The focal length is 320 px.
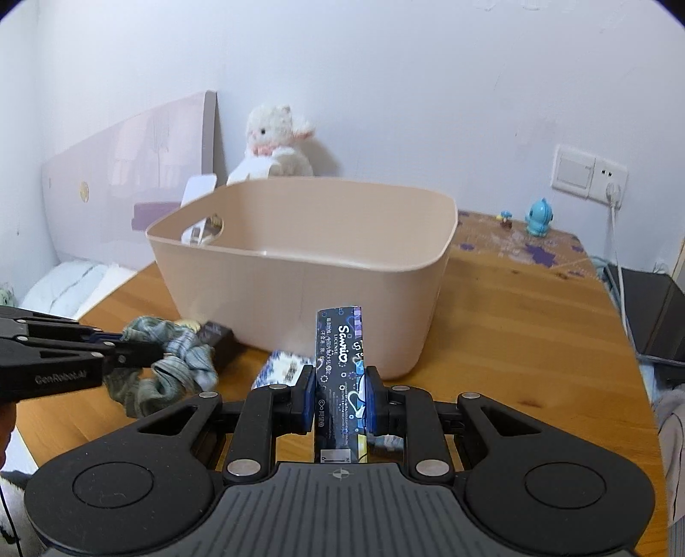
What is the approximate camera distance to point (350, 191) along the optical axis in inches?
14.82

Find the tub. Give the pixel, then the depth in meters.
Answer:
[300, 300], 0.229 meters

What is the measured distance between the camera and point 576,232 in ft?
1.733

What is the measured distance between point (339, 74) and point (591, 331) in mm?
642

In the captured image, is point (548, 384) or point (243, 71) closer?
point (548, 384)

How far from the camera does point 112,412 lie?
240 millimetres

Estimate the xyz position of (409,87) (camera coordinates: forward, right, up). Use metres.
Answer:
(0.517, 0.138, 0.417)

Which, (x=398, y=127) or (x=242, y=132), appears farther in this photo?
(x=242, y=132)

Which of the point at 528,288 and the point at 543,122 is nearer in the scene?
the point at 528,288

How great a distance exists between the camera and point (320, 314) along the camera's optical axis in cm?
15.2

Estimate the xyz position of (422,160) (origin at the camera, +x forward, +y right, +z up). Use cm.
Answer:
(59.6, 17.0, 28.4)

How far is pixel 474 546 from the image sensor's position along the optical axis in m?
0.035

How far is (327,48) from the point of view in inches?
20.40

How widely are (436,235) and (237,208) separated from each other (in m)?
0.267

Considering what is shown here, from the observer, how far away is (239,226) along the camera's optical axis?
434mm

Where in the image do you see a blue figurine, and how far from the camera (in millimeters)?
(538,217), 496 millimeters

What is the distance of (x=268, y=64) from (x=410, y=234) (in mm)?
562

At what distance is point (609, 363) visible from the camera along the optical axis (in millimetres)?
254

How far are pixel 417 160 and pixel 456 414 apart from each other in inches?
24.36

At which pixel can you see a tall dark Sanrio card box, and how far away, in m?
[341,364], 0.132 m
